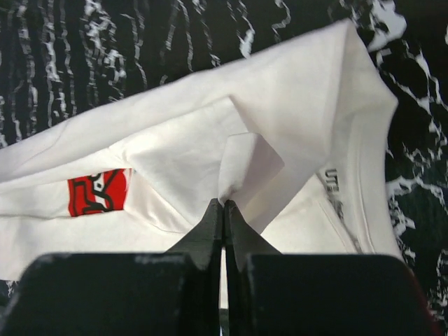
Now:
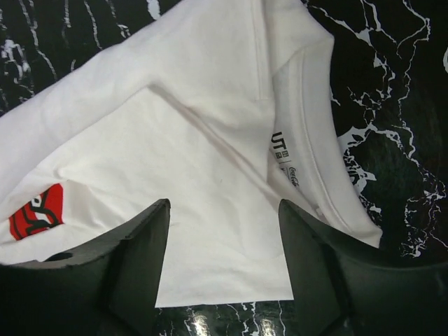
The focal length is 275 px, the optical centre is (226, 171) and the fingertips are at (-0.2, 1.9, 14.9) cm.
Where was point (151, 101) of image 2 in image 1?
[224, 117]
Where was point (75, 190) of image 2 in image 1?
[138, 181]
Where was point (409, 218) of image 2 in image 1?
[441, 269]
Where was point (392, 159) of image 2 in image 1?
[433, 212]
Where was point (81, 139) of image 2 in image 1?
[155, 132]
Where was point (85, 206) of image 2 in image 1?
[144, 198]
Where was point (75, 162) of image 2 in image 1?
[144, 150]
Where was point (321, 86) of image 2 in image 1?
[379, 138]
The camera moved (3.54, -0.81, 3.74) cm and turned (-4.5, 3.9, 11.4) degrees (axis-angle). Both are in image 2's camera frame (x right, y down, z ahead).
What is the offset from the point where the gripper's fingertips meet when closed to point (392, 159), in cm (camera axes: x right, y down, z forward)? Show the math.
Match in image 1: (433, 212)
Lens distortion: small, but the point shifts too little to triangulate reliably
Estimated depth ≈ 19.6 cm
Right of the camera = (x − centre x) × depth / focal length = (392 − 226) × 19.6 / 275 = 11.8 cm
Down from the camera = (y − centre y) × depth / focal length = (159 − 171) × 19.6 / 275 = -0.9 cm
Offset = (right, down, depth) − fingertips = (11.8, -0.9, 19.6) − (-0.2, 1.9, 14.9) = (12.0, -2.8, 4.7) cm
Between the fingers? no
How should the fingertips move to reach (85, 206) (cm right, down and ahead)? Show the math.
Match in image 1: (144, 198)
Lens distortion: small
Corrected for the turn = (144, 198) rotated by (4.5, -3.9, -11.4) degrees = (129, 195)
Parallax in x = 129 − 85 = 44 px
Pixels from centre = 129 − 226 = -97 px
Depth = (focal length × move right − pixels from centre × move ahead) / parallax = (275 × 3.54 − (-97) × 3.74) / 44 = (973.5 − (-362.78)) / 44 = 1336.28 / 44 = 30.4 cm
Right of the camera ≈ -15.7 cm
Down from the camera ≈ 3.9 cm
Offset = (right, down, depth) − fingertips = (-15.7, 3.9, 30.4) − (-0.2, 1.9, 14.9) = (-15.5, 2.0, 15.5) cm
Between the fingers? no
